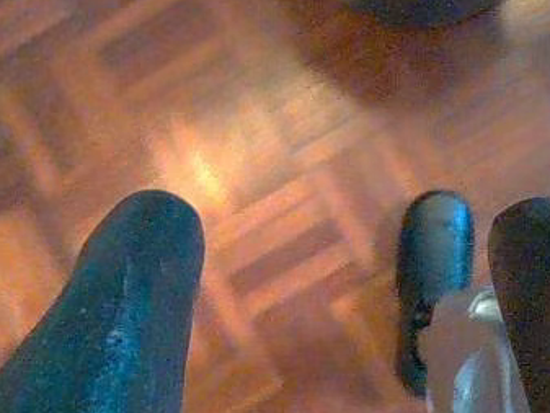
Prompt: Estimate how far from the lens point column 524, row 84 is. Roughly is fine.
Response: approx. 63 cm

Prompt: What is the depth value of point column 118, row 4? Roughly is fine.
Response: approx. 68 cm

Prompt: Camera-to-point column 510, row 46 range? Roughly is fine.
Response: approx. 63 cm

